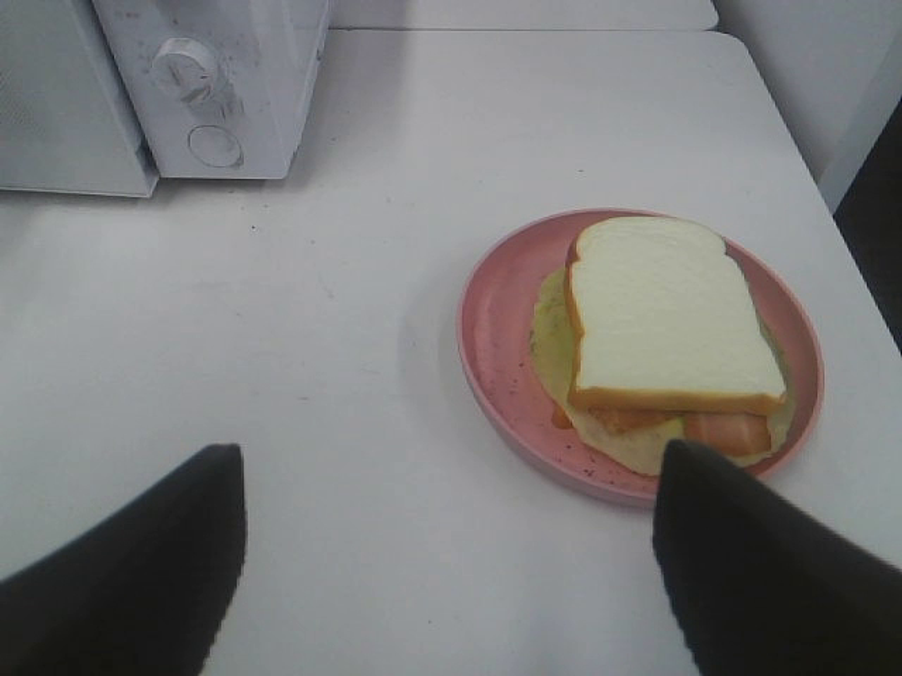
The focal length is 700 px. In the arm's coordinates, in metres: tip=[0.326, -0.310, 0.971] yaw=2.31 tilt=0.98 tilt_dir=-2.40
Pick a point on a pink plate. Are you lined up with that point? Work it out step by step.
Pink plate: pixel (502, 288)
Going straight down, the gripper lands: below the image
Gap right in the image ≈ 0.042 m
Gap up in the image ≈ 0.228 m
Image right, in the arm's axes = (cos(yaw), sin(yaw)) = (cos(2.31), sin(2.31)) = (-0.674, 0.739)
Image up, in the arm's axes = (-sin(yaw), cos(yaw)) = (-0.739, -0.674)
Move = gap right · image right + gap up · image up = 0.042 · (-0.674, 0.739) + 0.228 · (-0.739, -0.674) = (-0.197, -0.123) m
Goal = tip + move = (0.326, -0.310) + (-0.197, -0.123) = (0.129, -0.433) m
Length of the move = √((-0.197)² + (-0.123)²) = 0.232 m
Lined up (within 0.02 m)? 0.232 ≥ 0.02, so no
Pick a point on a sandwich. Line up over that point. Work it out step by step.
Sandwich: pixel (653, 348)
Going straight down, the gripper lands: below the image
Gap right in the image ≈ 0.115 m
Gap up in the image ≈ 0.155 m
Image right, in the arm's axes = (cos(yaw), sin(yaw)) = (cos(2.31), sin(2.31)) = (-0.674, 0.739)
Image up, in the arm's axes = (-sin(yaw), cos(yaw)) = (-0.739, -0.674)
Move = gap right · image right + gap up · image up = 0.115 · (-0.674, 0.739) + 0.155 · (-0.739, -0.674) = (-0.192, -0.019) m
Goal = tip + move = (0.326, -0.310) + (-0.192, -0.019) = (0.134, -0.329) m
Length of the move = √((-0.192)² + (-0.019)²) = 0.193 m
Lined up before the move (within 0.02 m)? 0.193 ≥ 0.02, so no
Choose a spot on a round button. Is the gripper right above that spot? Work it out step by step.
Round button: pixel (214, 147)
Going straight down, the gripper lands: below the image
Gap right in the image ≈ -0.157 m
Gap up in the image ≈ 0.337 m
Image right, in the arm's axes = (cos(yaw), sin(yaw)) = (cos(2.31), sin(2.31)) = (-0.674, 0.739)
Image up, in the arm's axes = (-sin(yaw), cos(yaw)) = (-0.739, -0.674)
Move = gap right · image right + gap up · image up = -0.157 · (-0.674, 0.739) + 0.337 · (-0.739, -0.674) = (-0.143, -0.343) m
Goal = tip + move = (0.326, -0.310) + (-0.143, -0.343) = (0.183, -0.653) m
Length of the move = √((-0.143)² + (-0.343)²) = 0.372 m
Lined up (within 0.02 m)? 0.372 ≥ 0.02, so no
